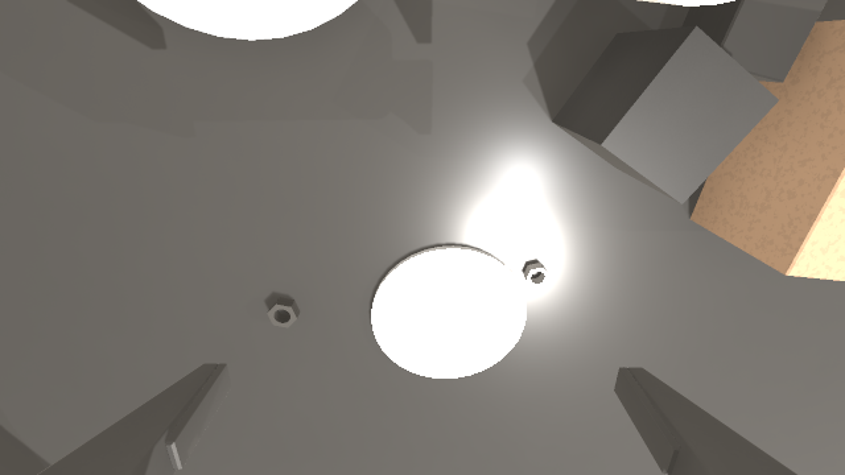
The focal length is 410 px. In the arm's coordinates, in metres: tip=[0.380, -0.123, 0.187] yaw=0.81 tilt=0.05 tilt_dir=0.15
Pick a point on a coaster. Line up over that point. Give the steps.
Coaster: pixel (448, 312)
Where the gripper would land: (413, 203)
Gap right in the image: about 0.022 m
Gap up in the image: about -0.072 m
Image right, in the arm's axes = (cos(yaw), sin(yaw)) = (cos(0.81), sin(0.81)) = (0.689, 0.724)
Image up, in the arm's axes = (-sin(yaw), cos(yaw)) = (-0.724, 0.689)
Move = gap right * image right + gap up * image up = 0.022 * (0.689, 0.724) + (-0.072) * (-0.724, 0.689) = (0.067, -0.034) m
Goal = tip + move = (0.380, -0.123) + (0.067, -0.034) = (0.447, -0.157) m
Distance to move = sqrt(0.067^2 + (-0.034)^2) = 0.075 m
Lined up before moving (within 0.02 m)? 0.075 >= 0.02, so no
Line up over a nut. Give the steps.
Nut: pixel (539, 279)
Where the gripper would land: (413, 203)
Gap right in the image: about 0.078 m
Gap up in the image: about -0.050 m
Image right, in the arm's axes = (cos(yaw), sin(yaw)) = (cos(0.81), sin(0.81)) = (0.689, 0.724)
Image up, in the arm's axes = (-sin(yaw), cos(yaw)) = (-0.724, 0.689)
Move = gap right * image right + gap up * image up = 0.078 * (0.689, 0.724) + (-0.050) * (-0.724, 0.689) = (0.090, 0.022) m
Goal = tip + move = (0.380, -0.123) + (0.090, 0.022) = (0.470, -0.101) m
Distance to move = sqrt(0.090^2 + 0.022^2) = 0.093 m
Lined up before moving (within 0.02 m)? 0.093 >= 0.02, so no
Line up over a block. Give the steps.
Block: pixel (664, 107)
Where the gripper would land: (413, 203)
Gap right in the image: about 0.097 m
Gap up in the image: about 0.061 m
Image right, in the arm's axes = (cos(yaw), sin(yaw)) = (cos(0.81), sin(0.81)) = (0.689, 0.724)
Image up, in the arm's axes = (-sin(yaw), cos(yaw)) = (-0.724, 0.689)
Move = gap right * image right + gap up * image up = 0.097 * (0.689, 0.724) + 0.061 * (-0.724, 0.689) = (0.023, 0.112) m
Goal = tip + move = (0.380, -0.123) + (0.023, 0.112) = (0.403, -0.011) m
Distance to move = sqrt(0.023^2 + 0.112^2) = 0.114 m
Lined up before moving (within 0.02 m)? 0.114 >= 0.02, so no
